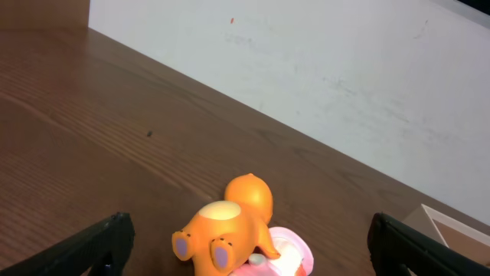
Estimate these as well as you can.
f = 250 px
Turning the photo 90 degrees so its left edge becomes the bottom, would the pink-white toy at pixel (293, 264) be below or above the gripper? above
To extend this photo's scene beyond the pink-white toy at pixel (293, 264), continuing away from the gripper, should I add canvas on the right or left edge? right
